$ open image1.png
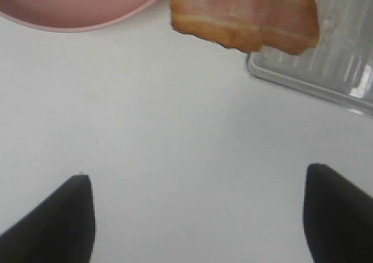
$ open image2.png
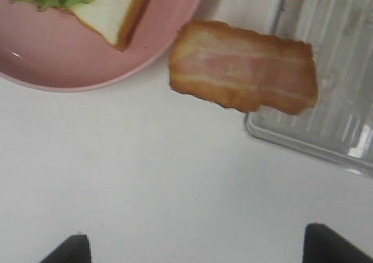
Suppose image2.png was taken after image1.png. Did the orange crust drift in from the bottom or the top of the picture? the top
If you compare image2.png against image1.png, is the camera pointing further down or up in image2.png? up
